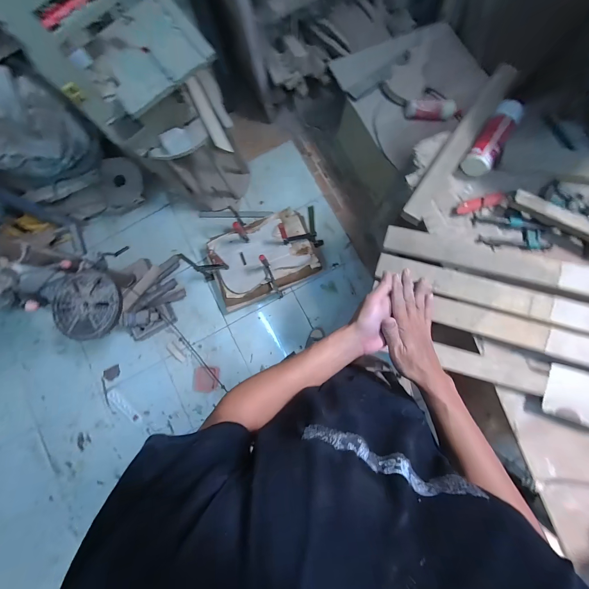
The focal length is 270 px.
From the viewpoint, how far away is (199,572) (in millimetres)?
151

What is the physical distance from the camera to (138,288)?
136.4cm

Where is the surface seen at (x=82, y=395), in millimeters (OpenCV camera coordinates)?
(-1117, 533, 1421)

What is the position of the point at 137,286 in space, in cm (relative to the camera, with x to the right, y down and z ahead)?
(-79.2, -4.0, 136.3)

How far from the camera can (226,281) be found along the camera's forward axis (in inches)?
52.49

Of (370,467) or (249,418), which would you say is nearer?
(370,467)

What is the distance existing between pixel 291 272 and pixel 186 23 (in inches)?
35.67

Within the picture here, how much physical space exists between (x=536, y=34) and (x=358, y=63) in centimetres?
63.4

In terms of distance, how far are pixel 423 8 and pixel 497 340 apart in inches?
64.03

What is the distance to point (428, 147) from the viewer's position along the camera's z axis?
72.6cm

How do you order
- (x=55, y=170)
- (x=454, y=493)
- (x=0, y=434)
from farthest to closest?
(x=0, y=434)
(x=55, y=170)
(x=454, y=493)

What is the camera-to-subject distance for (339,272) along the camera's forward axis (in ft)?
4.539

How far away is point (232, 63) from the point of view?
1.454 meters

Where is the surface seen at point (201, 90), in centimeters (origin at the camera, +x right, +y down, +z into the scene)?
(-34.6, -76.0, 100.7)

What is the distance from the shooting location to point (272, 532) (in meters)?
0.167

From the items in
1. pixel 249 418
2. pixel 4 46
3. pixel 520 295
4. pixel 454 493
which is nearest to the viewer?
pixel 454 493

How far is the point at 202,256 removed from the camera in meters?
1.528

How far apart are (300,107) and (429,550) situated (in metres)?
1.764

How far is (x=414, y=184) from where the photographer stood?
2.331 feet

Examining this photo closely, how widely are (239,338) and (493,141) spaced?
1244mm

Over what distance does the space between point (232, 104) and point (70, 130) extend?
2.751 ft

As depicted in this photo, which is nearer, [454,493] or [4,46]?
[454,493]

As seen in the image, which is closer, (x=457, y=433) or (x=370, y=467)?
(x=370, y=467)
